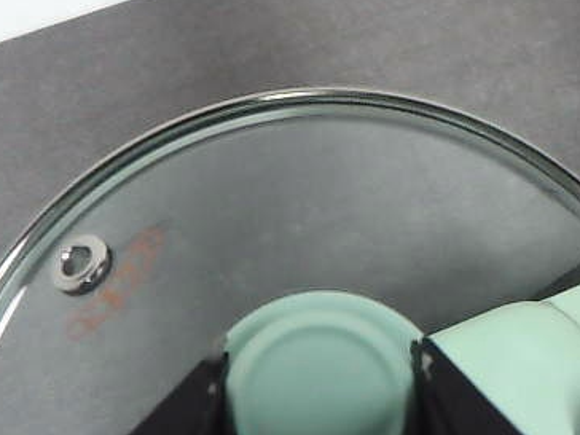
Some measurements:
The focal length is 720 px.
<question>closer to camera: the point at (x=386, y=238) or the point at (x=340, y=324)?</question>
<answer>point at (x=340, y=324)</answer>
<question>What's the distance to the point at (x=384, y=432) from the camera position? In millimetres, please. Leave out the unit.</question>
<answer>98</answer>
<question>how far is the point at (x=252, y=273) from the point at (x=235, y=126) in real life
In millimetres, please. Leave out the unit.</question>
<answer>260</answer>
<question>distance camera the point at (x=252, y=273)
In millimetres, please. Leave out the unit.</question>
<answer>428</answer>
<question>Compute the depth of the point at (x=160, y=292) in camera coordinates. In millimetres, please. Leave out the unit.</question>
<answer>406</answer>
